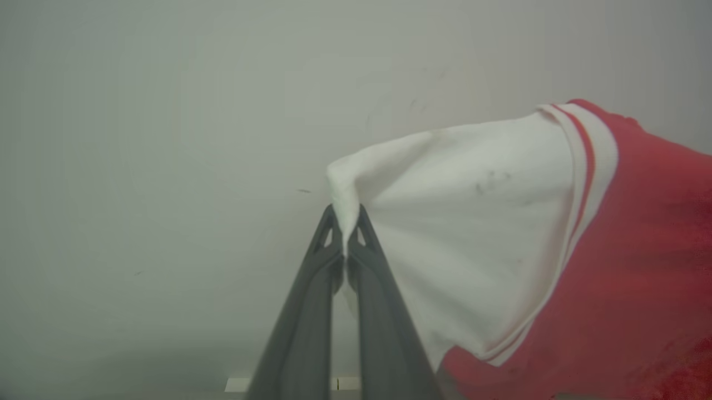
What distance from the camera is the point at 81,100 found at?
10.07 inches

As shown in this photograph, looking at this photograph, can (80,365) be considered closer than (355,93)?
No

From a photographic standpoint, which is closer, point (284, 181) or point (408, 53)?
point (408, 53)

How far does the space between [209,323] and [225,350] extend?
0.055m

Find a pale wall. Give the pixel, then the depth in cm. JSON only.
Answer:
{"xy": [167, 110], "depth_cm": 25.9}

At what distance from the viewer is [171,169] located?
0.928ft

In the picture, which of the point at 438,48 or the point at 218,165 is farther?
the point at 218,165

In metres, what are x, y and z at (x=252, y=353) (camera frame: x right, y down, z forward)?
(-0.148, 0.237, 0.393)

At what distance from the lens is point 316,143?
0.269 metres

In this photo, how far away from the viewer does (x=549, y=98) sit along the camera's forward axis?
248 mm

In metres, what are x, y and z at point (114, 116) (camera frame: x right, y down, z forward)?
(-0.238, -0.075, 0.262)

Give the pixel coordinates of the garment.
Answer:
(640, 250)

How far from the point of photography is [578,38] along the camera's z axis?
8.98 inches

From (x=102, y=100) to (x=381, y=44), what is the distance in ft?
0.898

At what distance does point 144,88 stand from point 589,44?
411 mm

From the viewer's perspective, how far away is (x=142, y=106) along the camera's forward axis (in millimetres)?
258

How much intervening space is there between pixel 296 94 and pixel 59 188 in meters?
0.298

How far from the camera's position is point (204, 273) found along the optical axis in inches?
13.22

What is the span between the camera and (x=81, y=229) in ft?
1.032
